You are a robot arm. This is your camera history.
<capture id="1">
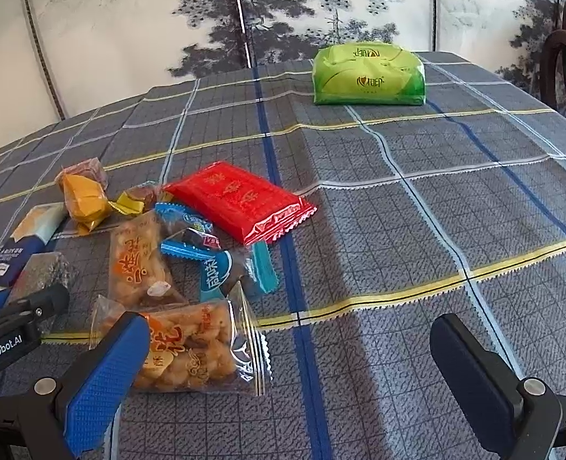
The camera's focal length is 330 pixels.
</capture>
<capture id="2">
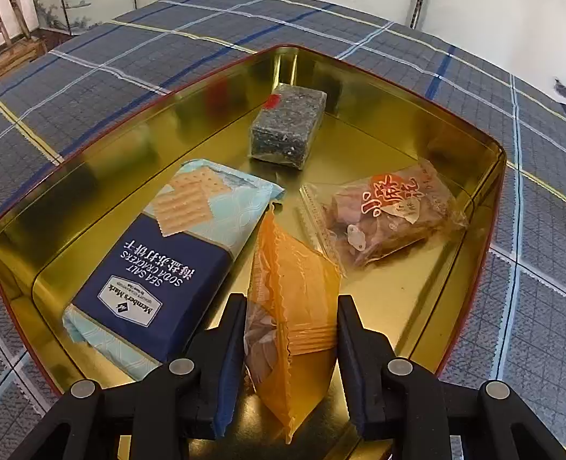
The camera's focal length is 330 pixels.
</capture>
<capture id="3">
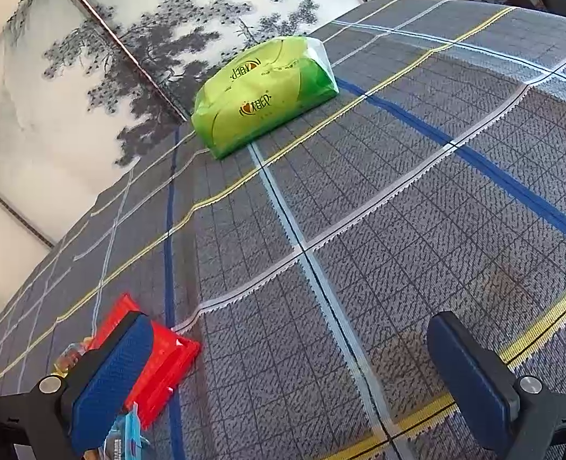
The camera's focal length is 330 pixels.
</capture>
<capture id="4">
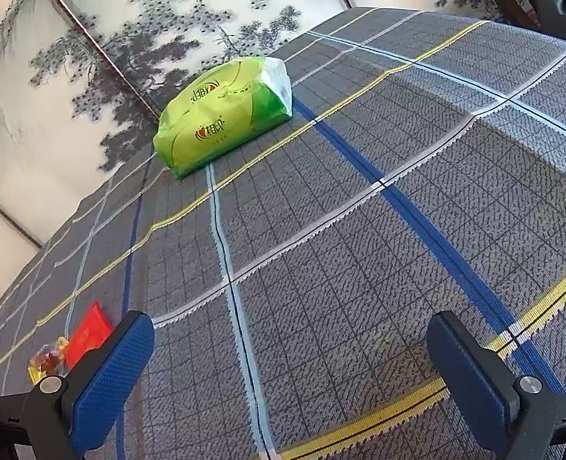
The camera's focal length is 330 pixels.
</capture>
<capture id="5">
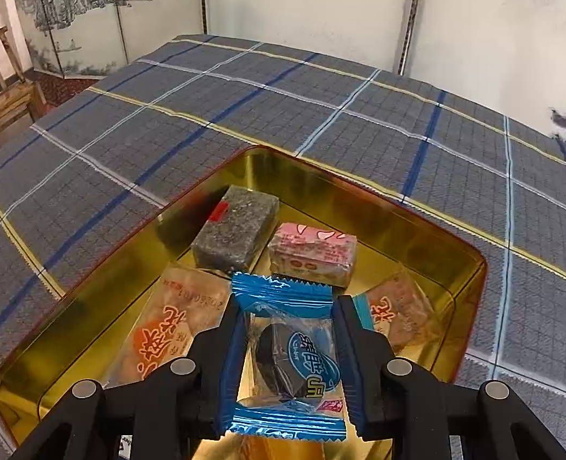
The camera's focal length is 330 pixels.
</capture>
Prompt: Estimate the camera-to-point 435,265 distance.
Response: Depth: 20.0 centimetres.

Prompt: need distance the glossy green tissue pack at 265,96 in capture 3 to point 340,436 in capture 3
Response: Roughly 25.7 centimetres.

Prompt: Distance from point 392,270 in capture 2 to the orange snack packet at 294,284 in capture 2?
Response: Just about 8.8 centimetres.

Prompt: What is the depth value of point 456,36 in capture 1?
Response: Roughly 70.3 centimetres.

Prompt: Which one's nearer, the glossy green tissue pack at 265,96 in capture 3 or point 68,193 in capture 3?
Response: That's the glossy green tissue pack at 265,96 in capture 3.

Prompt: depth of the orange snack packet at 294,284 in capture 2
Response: Roughly 10.3 centimetres.

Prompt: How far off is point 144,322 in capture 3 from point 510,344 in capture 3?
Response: Looks like 12.6 centimetres.

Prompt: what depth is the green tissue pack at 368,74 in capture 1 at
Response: The depth is 34.4 centimetres.

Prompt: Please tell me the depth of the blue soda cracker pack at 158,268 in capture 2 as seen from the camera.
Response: The blue soda cracker pack at 158,268 in capture 2 sits about 14.1 centimetres away.

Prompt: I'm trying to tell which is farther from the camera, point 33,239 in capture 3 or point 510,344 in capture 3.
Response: point 33,239 in capture 3

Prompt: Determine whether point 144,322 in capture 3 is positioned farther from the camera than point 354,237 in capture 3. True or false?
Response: false

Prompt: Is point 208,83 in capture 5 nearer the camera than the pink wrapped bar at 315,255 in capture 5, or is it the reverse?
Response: The pink wrapped bar at 315,255 in capture 5 is closest.

